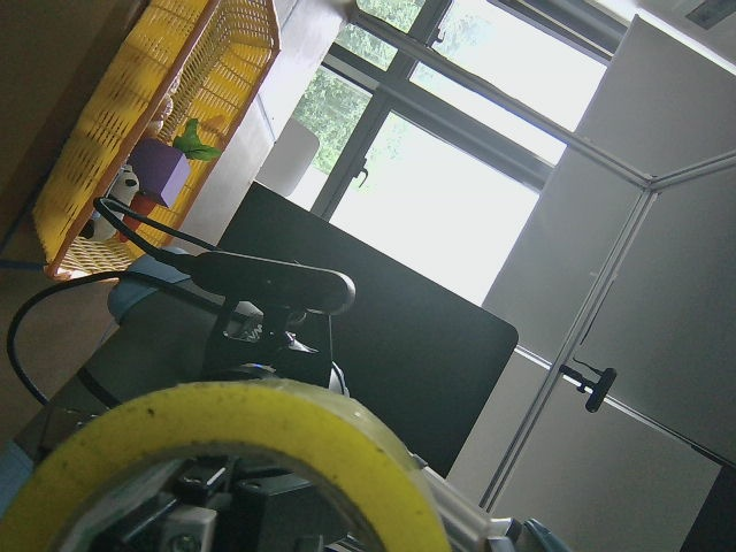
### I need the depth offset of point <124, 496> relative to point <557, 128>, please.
-49.4 in.

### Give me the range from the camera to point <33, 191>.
20.9 in.

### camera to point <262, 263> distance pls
11.4 in.

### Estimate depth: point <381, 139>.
113.7 in.

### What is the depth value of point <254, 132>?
45.3 in.

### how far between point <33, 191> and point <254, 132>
26.3 in.

